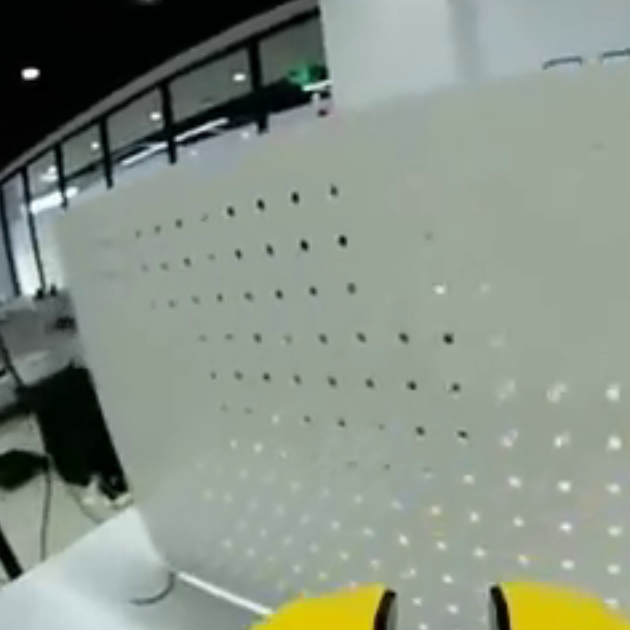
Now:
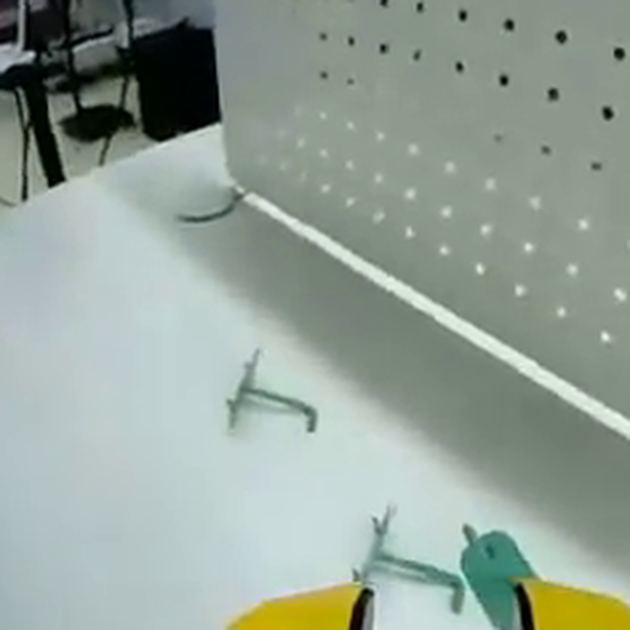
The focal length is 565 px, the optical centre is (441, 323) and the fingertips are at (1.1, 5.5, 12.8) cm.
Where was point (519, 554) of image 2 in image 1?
out of view
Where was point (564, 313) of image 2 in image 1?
[457, 605]
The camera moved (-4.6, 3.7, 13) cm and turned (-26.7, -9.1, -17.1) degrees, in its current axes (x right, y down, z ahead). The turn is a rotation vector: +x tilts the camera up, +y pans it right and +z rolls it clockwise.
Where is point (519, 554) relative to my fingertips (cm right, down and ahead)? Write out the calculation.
In image 1: out of view, so can't triangulate
Depth by eye ≈ 21.7 cm
Right of the camera ≈ 3.2 cm
Down from the camera ≈ 9.5 cm
Offset = (right, down, depth) − fingertips = (3.2, 9.5, 21.7) − (1.1, 5.5, 12.8) = (2.1, 4.0, 8.9) cm
Is that point where the fingertips would close? no
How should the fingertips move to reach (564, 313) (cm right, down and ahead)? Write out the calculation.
In image 1: (457, 605)
Lens distortion: too large to triangulate
Depth by eye ≈ 27.5 cm
Right of the camera = (x − centre x) × depth / focal length = (564 − 441) × 27.5 / 565 = 6.0 cm
Down from the camera = (y − centre y) × depth / focal length = (313 − 323) × 27.5 / 565 = -0.5 cm
Offset = (right, down, depth) − fingertips = (6.0, -0.5, 27.5) − (1.1, 5.5, 12.8) = (4.9, -6.0, 14.7) cm
Is that point where the fingertips would close? no
